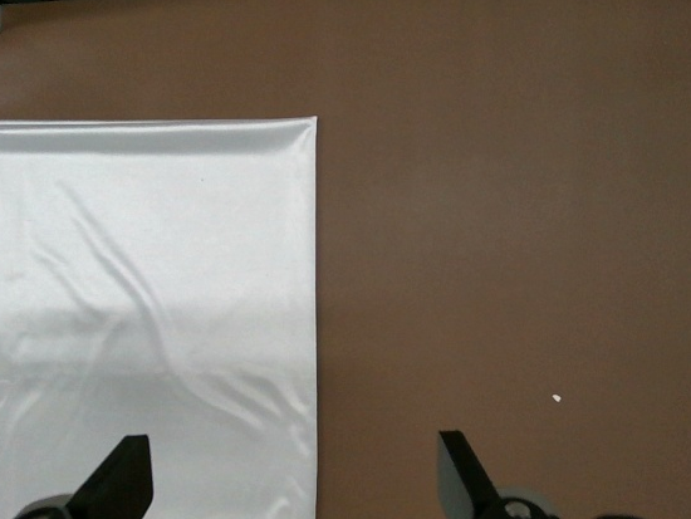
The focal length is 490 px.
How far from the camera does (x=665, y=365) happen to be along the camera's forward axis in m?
0.607

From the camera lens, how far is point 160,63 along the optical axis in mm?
623

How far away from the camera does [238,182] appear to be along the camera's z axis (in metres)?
0.621

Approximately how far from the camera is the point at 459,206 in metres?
0.613

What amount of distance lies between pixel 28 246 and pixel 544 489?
0.740 metres

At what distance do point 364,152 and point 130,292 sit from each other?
13.97 inches

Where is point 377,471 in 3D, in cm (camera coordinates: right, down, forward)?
(4.0, 27.2, 62.0)

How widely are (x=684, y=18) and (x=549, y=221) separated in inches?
11.49

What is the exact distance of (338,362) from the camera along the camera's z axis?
0.620 metres

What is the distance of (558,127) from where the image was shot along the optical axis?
60.8 centimetres

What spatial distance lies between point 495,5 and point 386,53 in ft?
0.481

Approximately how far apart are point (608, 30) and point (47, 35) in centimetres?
72.0

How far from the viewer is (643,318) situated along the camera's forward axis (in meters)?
0.607

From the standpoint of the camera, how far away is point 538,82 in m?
0.608

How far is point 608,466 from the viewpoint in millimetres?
611

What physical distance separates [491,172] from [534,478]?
387 mm

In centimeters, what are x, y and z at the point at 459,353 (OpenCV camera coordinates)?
(14.2, 11.9, 61.5)

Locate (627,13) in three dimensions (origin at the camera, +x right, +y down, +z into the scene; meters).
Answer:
(0.344, -0.301, 0.603)
